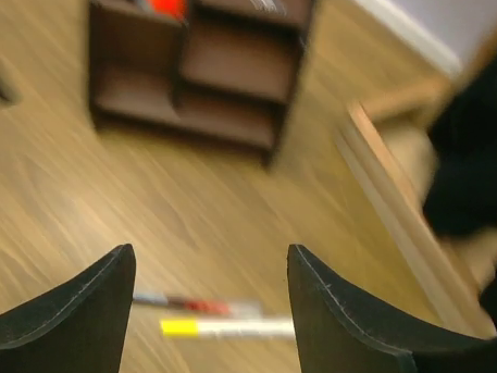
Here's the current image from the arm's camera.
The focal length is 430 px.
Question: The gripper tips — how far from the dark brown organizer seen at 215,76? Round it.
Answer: About 10in.

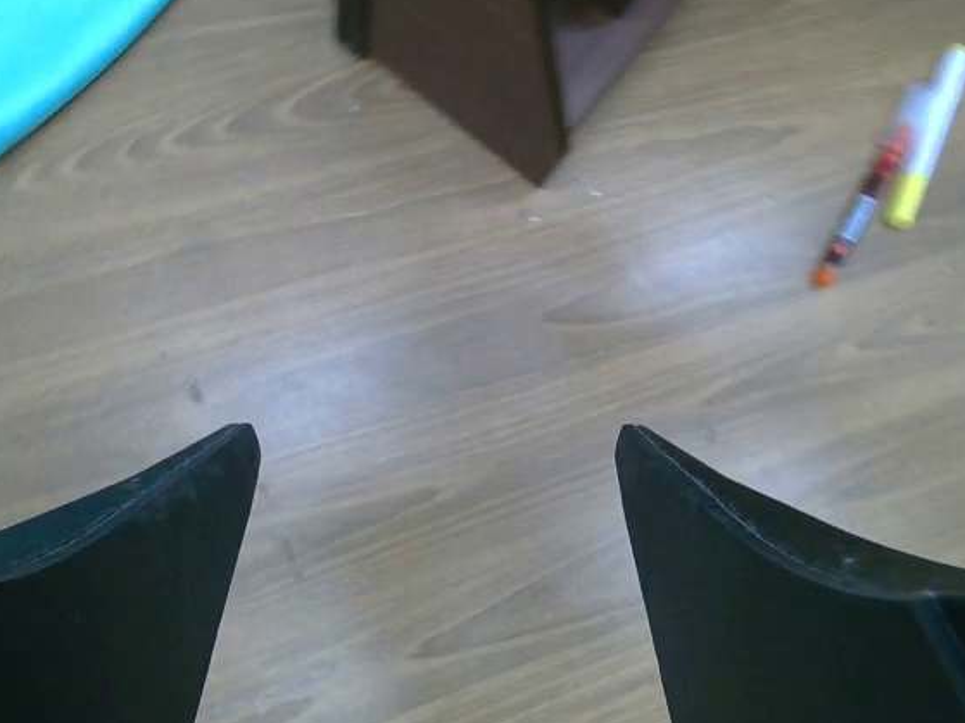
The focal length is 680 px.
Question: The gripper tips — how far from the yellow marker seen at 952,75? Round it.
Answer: About 17in.

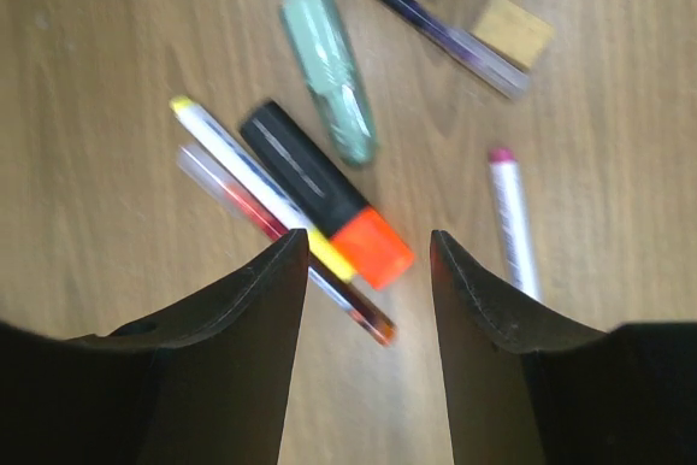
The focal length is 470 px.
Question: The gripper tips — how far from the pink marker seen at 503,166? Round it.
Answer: About 4in.

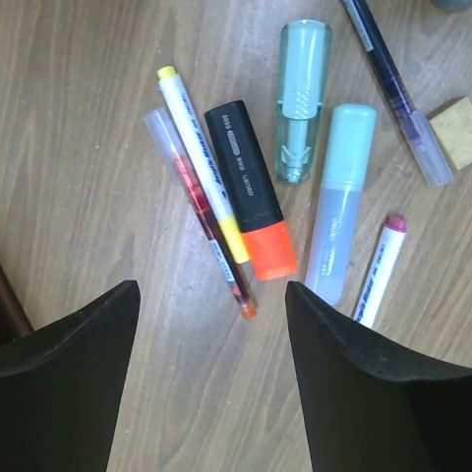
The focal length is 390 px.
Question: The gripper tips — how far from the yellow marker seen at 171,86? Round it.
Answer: About 5in.

